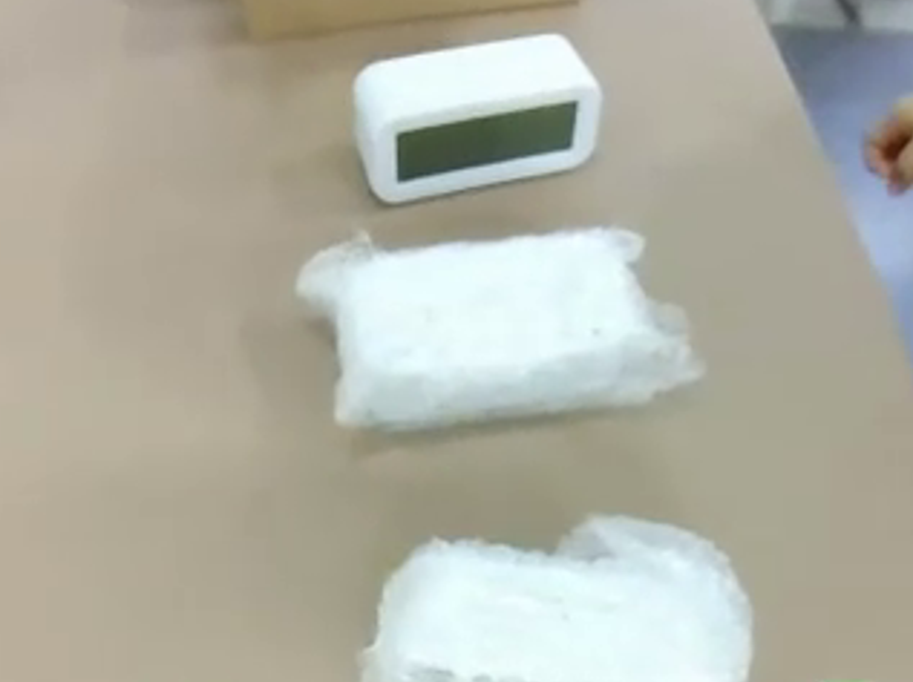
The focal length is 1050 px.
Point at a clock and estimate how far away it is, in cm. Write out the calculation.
Location: (470, 116)
Endpoints: (358, 138), (599, 92)
Size in the image = √((599 − 358)² + (138 − 92)²) = 245 px
Physical size ≈ 13.8 cm
Distance from the camera = focal length × physical size / size in the image = 1050 × 13.8 / 245 = 59.1 cm
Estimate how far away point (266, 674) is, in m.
0.46
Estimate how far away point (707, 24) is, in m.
0.71
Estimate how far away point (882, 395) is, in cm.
56.2
